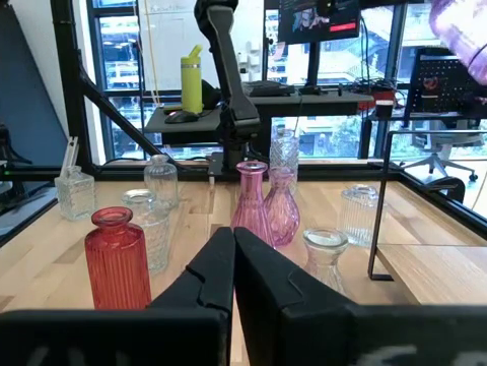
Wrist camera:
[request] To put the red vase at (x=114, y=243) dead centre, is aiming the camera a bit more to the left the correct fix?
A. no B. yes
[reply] B.
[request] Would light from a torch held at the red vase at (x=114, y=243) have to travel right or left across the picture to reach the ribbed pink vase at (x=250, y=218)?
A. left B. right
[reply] B.
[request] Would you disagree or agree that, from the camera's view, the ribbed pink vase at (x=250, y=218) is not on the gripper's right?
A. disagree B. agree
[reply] A.
